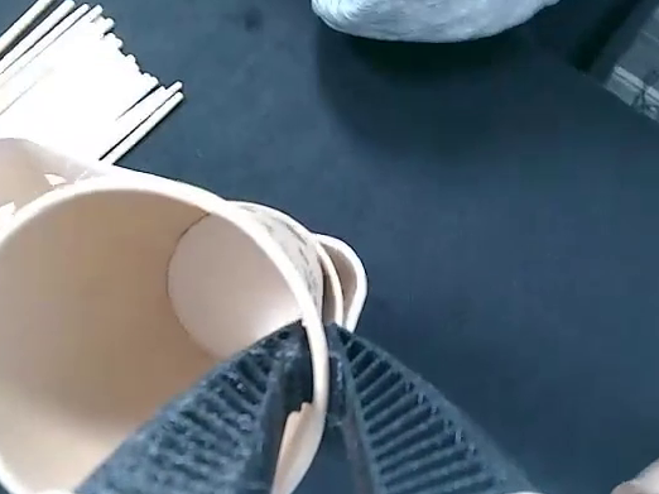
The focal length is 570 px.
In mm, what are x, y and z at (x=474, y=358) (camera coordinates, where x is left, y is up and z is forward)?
(-90, -69, 352)

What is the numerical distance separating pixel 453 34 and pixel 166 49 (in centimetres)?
20.6

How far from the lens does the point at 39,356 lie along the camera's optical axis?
153mm

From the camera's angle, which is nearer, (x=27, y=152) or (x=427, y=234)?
(x=27, y=152)

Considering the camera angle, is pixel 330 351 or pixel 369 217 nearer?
pixel 330 351

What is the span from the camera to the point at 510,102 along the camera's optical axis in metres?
0.42

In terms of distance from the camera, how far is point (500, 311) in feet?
1.20

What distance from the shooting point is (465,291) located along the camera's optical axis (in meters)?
0.37

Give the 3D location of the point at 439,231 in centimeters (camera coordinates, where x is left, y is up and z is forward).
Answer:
(-7.4, 1.0, 38.0)

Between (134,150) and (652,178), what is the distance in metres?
0.36

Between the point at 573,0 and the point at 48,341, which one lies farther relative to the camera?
the point at 573,0

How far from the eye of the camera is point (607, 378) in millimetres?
355

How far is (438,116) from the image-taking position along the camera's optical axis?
412 mm

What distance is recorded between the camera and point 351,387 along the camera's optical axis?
0.11 metres

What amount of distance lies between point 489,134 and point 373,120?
85mm

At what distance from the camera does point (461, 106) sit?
416 millimetres

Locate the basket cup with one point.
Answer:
[342,271]
